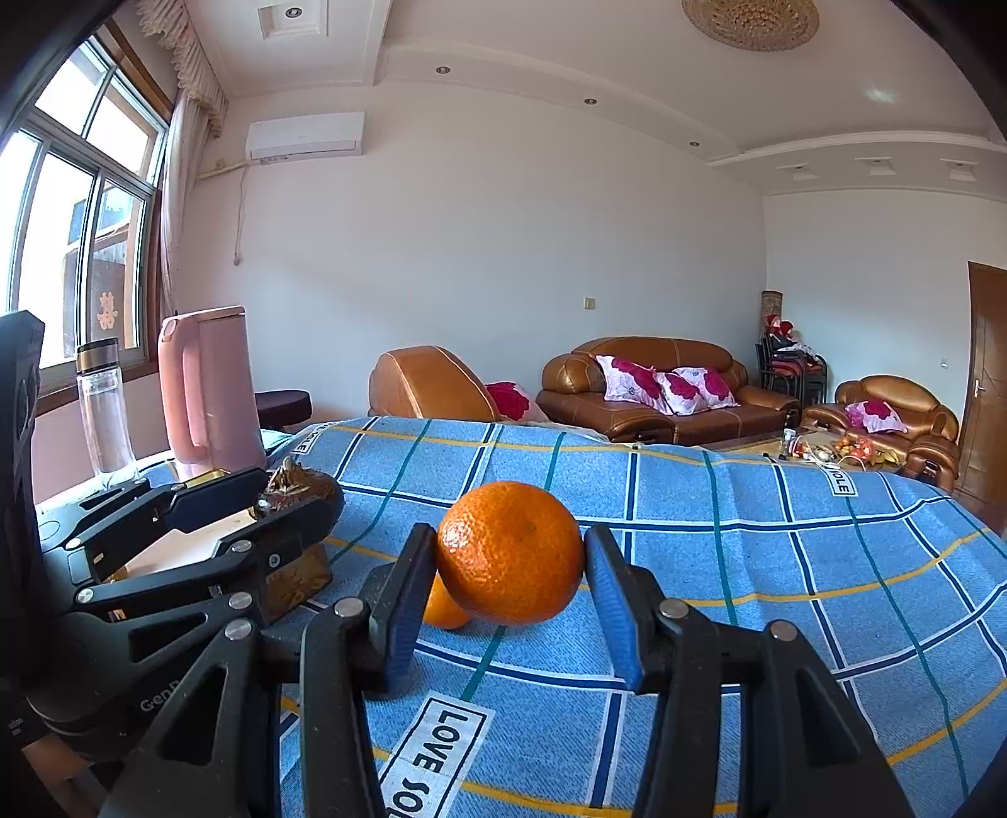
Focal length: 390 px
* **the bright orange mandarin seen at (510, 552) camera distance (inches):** 4
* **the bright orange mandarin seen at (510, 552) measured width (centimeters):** 4
